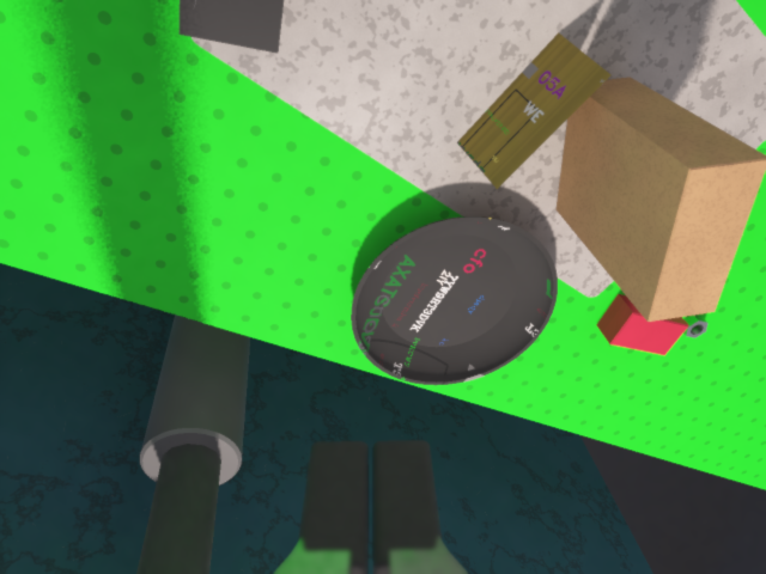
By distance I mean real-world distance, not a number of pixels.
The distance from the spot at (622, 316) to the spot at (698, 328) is 10.2 centimeters.
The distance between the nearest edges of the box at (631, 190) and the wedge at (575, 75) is 1.1 centimeters.
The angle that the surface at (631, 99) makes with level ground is 90°.
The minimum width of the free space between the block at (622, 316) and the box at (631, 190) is 9.7 centimeters.
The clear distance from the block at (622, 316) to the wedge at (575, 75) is 19.4 centimeters.
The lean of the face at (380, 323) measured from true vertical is 59°.
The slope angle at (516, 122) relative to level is 65°.
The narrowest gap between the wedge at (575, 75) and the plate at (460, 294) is 3.3 centimeters.
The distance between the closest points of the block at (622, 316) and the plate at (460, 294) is 6.6 centimeters.
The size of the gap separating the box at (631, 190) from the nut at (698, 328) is 17.0 centimeters.
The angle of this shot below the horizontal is 53°.
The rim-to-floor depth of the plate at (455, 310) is 2.1 centimeters.
